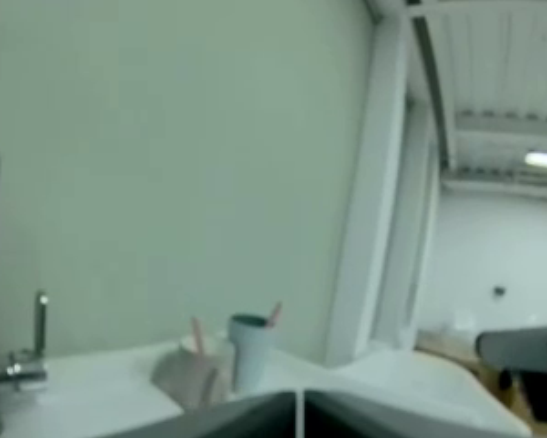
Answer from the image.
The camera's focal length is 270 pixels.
* **nearer to lens (the surface at (456,190) / the surface at (208,358)):** the surface at (208,358)
* **depth at the surface at (314,203):** 1.053m
* **the surface at (186,115) z distance from camera:** 0.576m
* **sensor-to-surface at (86,190) distance:** 0.422m
* **the surface at (465,125) z-depth:** 2.645m
